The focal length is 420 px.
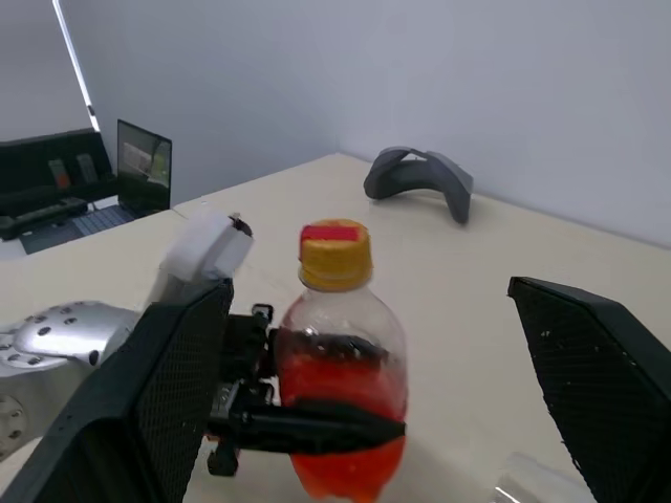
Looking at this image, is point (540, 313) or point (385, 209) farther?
point (385, 209)

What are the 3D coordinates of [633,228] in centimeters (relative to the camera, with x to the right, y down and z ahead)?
(40.3, -3.0, 54.4)

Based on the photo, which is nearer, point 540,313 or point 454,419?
point 540,313

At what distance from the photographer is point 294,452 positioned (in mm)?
190

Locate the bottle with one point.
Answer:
(344, 387)

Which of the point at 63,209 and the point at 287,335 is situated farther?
the point at 63,209

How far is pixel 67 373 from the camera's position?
0.686 ft

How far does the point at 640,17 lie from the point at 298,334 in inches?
21.32

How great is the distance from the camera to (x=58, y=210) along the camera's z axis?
0.96 metres

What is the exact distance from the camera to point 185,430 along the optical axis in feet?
0.23

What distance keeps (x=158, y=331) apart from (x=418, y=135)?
72.1cm

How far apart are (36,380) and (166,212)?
50.6 cm

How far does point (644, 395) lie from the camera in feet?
0.20

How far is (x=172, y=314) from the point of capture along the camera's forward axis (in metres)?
0.07

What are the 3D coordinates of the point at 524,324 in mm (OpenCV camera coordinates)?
(46, 17, 98)

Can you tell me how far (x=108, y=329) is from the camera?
0.22 m

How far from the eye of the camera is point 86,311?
234 mm

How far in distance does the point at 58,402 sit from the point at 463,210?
518 mm
